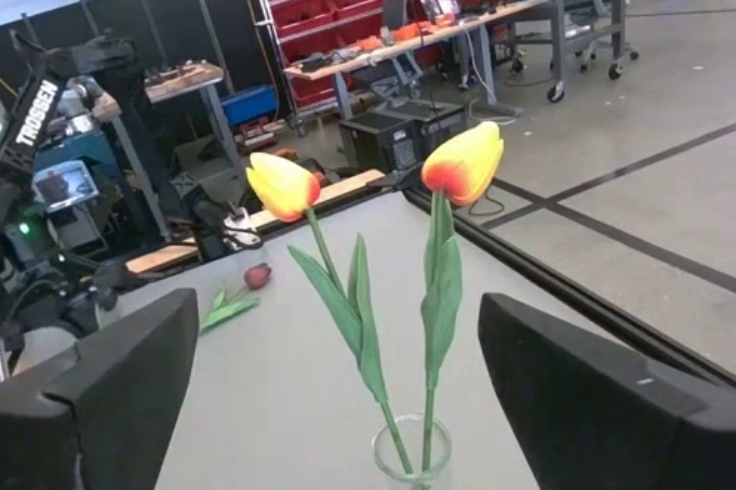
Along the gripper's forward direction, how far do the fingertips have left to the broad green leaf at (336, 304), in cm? 15.7 cm
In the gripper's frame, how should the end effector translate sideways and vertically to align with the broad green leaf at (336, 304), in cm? 1.2 cm to the right and 8.9 cm down
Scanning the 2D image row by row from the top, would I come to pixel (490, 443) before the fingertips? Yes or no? No
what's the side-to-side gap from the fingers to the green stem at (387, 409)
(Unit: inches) 1.7 in to the right
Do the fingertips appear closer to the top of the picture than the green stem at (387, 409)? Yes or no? Yes
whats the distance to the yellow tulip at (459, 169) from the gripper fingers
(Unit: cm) 14.8 cm
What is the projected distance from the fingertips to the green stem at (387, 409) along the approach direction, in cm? 14.1 cm
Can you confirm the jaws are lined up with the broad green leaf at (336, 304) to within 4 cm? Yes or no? No
